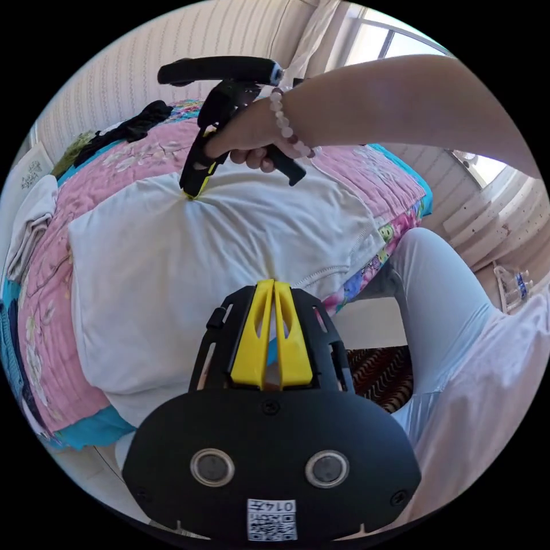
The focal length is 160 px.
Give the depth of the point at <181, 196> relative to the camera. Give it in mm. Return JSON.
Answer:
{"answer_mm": 199}
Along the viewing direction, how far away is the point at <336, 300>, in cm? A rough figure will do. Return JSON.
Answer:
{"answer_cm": 27}
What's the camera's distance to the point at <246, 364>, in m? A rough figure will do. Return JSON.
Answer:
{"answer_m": 0.07}
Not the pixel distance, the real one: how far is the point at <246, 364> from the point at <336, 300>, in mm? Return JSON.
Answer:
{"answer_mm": 234}
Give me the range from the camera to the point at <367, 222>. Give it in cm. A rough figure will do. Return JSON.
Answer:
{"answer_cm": 28}
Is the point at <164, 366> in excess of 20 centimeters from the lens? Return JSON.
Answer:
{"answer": false}
